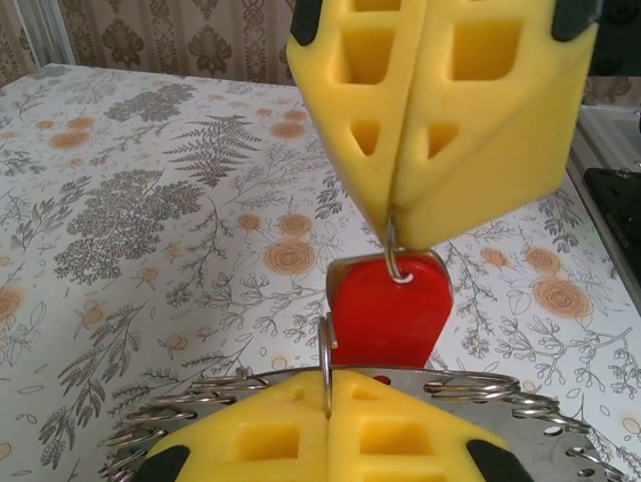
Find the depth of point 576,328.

The estimated depth of point 576,328 from the camera is 11.9 inches.

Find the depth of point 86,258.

The estimated depth of point 86,258 from the camera is 13.2 inches.

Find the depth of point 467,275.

The estimated depth of point 467,275 from the camera is 13.3 inches.

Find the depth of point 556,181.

The estimated depth of point 556,181 from the camera is 3.2 inches.

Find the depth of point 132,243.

The estimated depth of point 132,243 from the camera is 13.8 inches.

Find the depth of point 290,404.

The estimated depth of point 290,404 from the camera is 3.0 inches.

